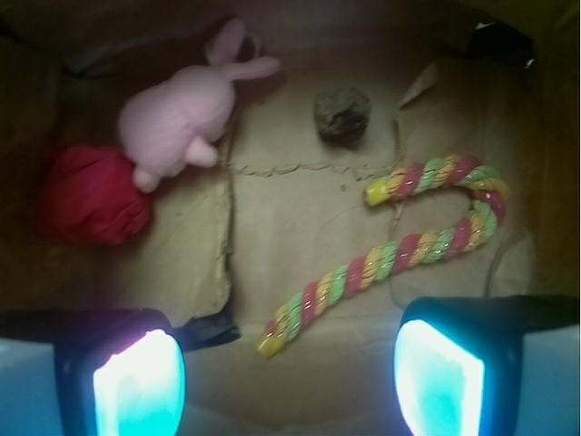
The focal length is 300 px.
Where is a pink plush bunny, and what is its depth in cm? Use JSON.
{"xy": [177, 113], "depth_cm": 15.1}
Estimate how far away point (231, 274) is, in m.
0.19
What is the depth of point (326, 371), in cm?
18.3
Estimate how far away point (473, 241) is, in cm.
16.7
